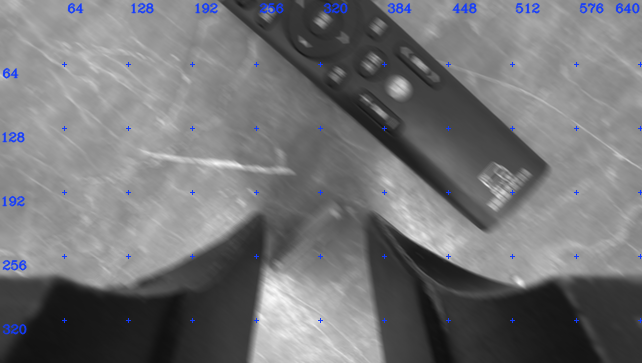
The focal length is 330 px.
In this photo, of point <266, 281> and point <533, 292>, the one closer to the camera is point <533, 292>.
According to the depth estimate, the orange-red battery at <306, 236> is 14.9 cm from the camera.
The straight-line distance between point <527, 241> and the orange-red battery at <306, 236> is 10.5 cm.
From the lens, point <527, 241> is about 15.5 cm away.
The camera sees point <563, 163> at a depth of 14.9 cm.
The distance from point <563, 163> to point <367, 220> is 9.4 cm.
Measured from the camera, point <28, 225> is 15.5 cm away.
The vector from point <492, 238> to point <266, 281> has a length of 11.0 cm.
